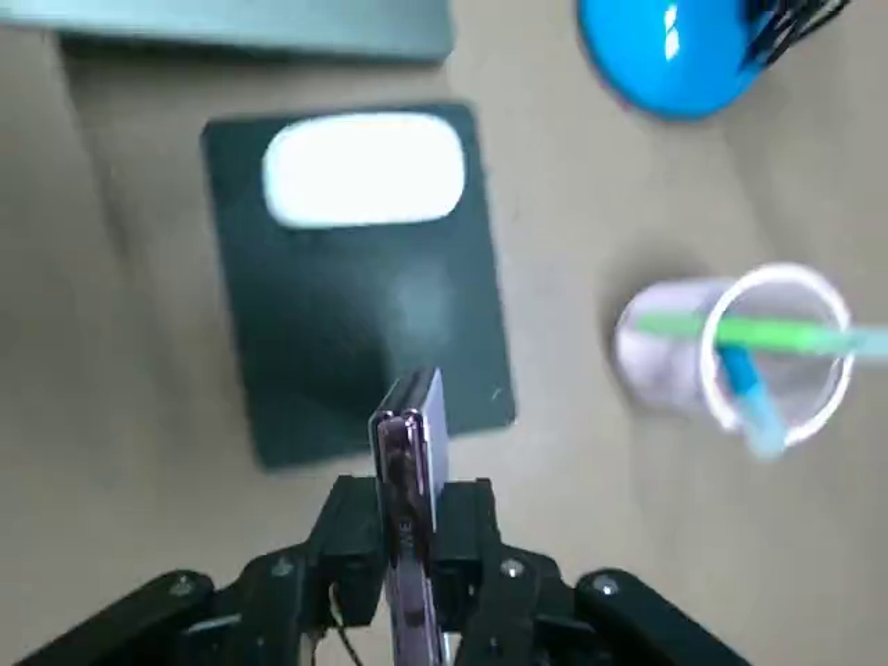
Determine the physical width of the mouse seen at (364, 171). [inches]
I'd put it at 2.4 inches.

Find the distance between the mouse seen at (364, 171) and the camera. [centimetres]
Roughly 29.7 centimetres.

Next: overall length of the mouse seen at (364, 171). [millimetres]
About 115 millimetres, I think.

